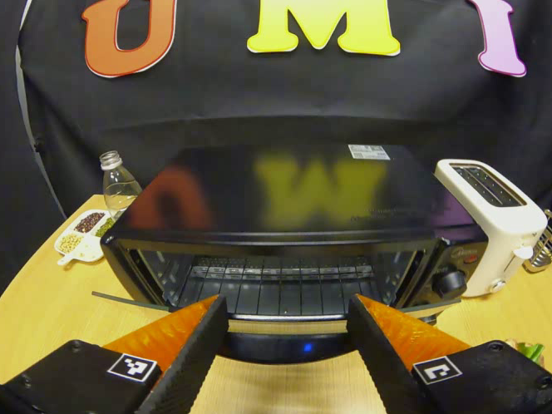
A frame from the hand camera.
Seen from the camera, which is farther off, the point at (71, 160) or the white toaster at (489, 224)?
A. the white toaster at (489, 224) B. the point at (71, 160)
B
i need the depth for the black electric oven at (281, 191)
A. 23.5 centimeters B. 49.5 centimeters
A
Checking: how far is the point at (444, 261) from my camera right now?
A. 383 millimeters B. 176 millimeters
B
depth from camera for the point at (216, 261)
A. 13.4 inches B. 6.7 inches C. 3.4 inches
A
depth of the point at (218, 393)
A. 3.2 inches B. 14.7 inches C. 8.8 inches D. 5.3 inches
C
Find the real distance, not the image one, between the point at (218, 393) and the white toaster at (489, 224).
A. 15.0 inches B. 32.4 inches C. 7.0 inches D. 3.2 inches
A
